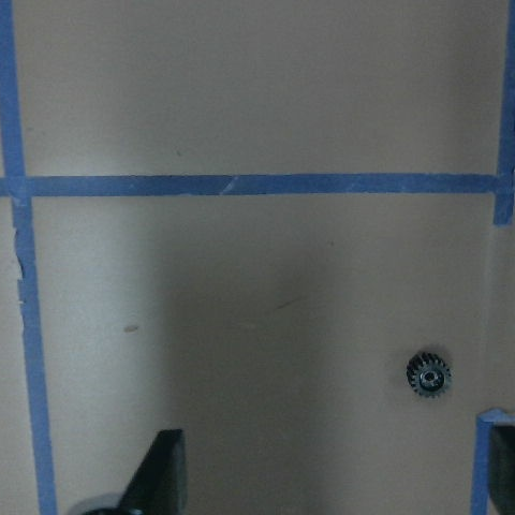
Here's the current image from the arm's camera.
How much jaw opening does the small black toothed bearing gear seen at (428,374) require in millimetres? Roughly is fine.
22mm
